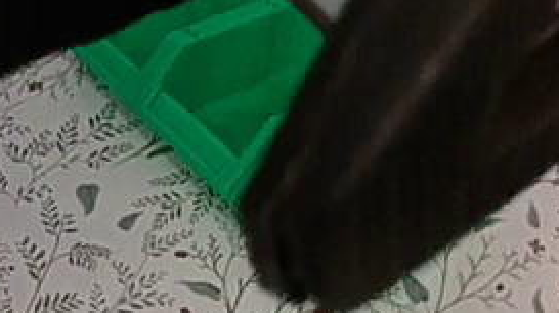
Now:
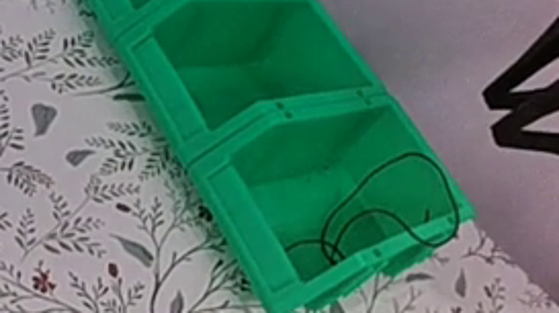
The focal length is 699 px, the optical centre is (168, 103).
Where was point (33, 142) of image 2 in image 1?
[85, 221]
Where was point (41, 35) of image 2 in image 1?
[68, 122]
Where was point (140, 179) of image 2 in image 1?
[191, 222]
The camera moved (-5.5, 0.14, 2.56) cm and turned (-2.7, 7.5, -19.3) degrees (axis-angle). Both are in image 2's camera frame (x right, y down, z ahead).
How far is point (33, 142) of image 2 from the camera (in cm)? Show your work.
Same point in image 1: (85, 221)
Lens distortion: small
Without the rotation = (85, 221) rotated by (2.7, -7.5, 19.3) degrees = (-37, 141)
Parallax in x = -37 − 33 = -70 px
Pixels from centre = -37 − 168 = -205 px
Depth = (focal length × move right − pixels from centre × move ahead) / parallax = (699 × (-5.5) − (-205) × 2.56) / (-70) = (-3844.5 − (-524.8)) / (-70) = -3319.7 / (-70) = 47.4 cm
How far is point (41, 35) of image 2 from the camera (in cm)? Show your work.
Same point in image 1: (68, 122)
Lens distortion: small
Without the rotation = (68, 122) rotated by (2.7, -7.5, 19.3) degrees = (-21, 39)
Parallax in x = -21 − 41 = -62 px
Pixels from centre = -21 − 168 = -189 px
Depth = (focal length × move right − pixels from centre × move ahead) / parallax = (699 × (-5.5) − (-189) × 2.56) / (-62) = (-3844.5 − (-483.84)) / (-62) = -3360.66 / (-62) = 54.2 cm
